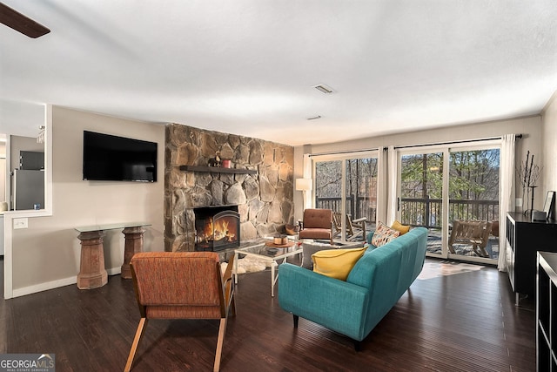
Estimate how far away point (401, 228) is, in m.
3.773
